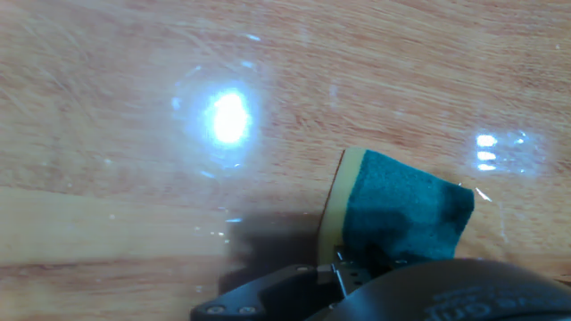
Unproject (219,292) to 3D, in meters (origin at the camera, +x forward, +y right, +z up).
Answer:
(0.231, -0.041, -0.075)

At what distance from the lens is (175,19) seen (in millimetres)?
229

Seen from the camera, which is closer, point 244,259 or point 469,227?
point 244,259

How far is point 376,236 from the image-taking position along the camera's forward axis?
218mm

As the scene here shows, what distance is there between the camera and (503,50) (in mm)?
257

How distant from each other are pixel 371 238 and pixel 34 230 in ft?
0.595

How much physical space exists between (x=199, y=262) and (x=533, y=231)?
0.689 ft

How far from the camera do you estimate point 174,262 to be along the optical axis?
8.95 inches

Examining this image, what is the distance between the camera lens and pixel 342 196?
0.224 meters

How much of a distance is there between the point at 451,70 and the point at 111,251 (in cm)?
22.7

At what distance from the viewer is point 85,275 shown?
0.724 ft

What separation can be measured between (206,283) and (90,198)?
7.9 centimetres

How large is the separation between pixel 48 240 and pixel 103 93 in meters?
0.085

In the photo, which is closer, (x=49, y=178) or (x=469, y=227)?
(x=49, y=178)

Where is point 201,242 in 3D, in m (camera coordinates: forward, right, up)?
(0.230, -0.051, -0.045)

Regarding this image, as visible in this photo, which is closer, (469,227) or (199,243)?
(199,243)

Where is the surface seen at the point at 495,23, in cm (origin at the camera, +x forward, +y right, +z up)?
(25.6, 12.9, 8.8)

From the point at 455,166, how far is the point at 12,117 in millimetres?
256

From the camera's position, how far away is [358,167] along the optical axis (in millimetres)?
228

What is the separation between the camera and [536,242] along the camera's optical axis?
0.852ft

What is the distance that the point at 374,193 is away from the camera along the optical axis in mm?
220
